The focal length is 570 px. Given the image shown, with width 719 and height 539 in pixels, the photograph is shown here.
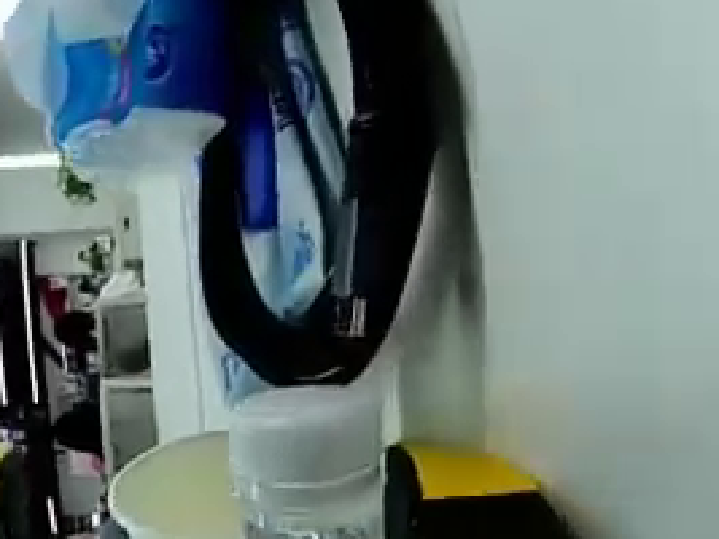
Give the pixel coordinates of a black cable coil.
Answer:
(316,152)

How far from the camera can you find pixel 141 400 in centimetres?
239.8

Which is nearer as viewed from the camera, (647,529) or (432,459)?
(647,529)

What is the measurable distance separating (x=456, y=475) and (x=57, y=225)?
215.35 inches

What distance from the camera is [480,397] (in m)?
0.11

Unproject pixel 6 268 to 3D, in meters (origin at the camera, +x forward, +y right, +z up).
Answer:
(4.827, -3.430, -0.077)

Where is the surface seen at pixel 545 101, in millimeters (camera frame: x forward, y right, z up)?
(87, 31, 26)

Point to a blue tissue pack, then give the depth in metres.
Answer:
(135, 4), 0.168 metres

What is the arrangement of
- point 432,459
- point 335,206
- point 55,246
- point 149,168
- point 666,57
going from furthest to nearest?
1. point 55,246
2. point 149,168
3. point 335,206
4. point 432,459
5. point 666,57

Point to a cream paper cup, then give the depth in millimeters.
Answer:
[168, 499], 166 millimeters

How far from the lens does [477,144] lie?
105mm

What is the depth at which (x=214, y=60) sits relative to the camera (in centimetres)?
17.4

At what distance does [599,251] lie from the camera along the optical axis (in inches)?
3.20

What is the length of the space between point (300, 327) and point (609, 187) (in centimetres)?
9.1

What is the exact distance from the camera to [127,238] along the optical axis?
3.19m

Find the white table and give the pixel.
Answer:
(714, 179)

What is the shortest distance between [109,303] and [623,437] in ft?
10.04

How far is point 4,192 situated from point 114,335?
9.758 ft

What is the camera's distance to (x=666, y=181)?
68mm

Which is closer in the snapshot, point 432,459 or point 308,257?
point 432,459

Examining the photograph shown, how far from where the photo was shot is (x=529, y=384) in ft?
0.32
